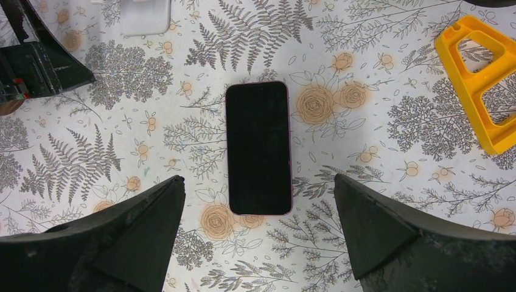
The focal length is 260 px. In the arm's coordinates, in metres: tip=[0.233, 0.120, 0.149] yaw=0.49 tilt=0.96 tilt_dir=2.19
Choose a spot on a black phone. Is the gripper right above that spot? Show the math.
Black phone: at (257, 100)
Spot straight below the gripper: (284, 174)
Gap right in the picture ≈ -0.029 m
Gap up in the picture ≈ 0.081 m
Picture right, in the arm's axes = (cos(yaw), sin(yaw)) = (cos(0.49), sin(0.49)) = (0.882, 0.471)
Picture up, in the arm's axes = (-sin(yaw), cos(yaw)) = (-0.471, 0.882)
Move = gap right · picture right + gap up · picture up = -0.029 · (0.882, 0.471) + 0.081 · (-0.471, 0.882) = (-0.064, 0.058) m
Target = tip + move = (0.233, 0.120) + (-0.064, 0.058) = (0.169, 0.178) m
Length of the move = √((-0.064)² + 0.058²) = 0.086 m
Lined up (within 0.02 m)? 0.086 ≥ 0.02, so no
